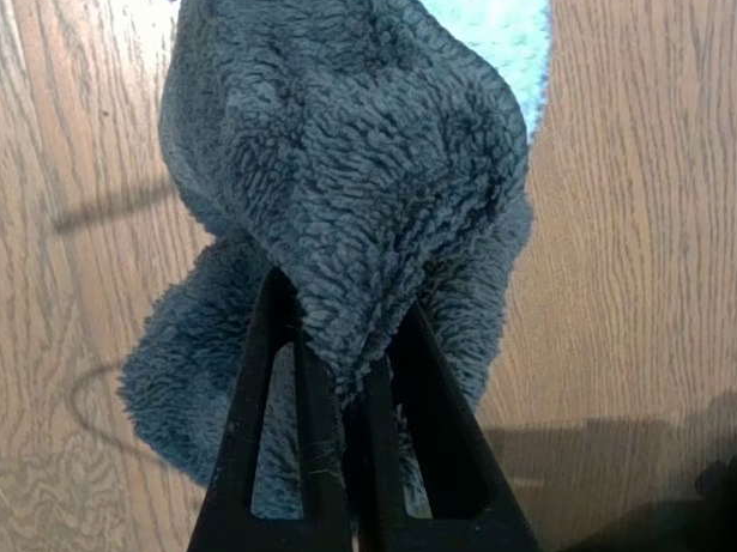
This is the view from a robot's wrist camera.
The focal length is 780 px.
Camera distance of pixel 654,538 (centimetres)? 61.4
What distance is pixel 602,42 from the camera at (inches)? 18.9
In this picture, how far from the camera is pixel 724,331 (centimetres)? 55.7
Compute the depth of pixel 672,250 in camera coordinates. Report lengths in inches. 21.0
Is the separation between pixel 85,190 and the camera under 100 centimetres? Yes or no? Yes
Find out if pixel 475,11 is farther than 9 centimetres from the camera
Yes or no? Yes
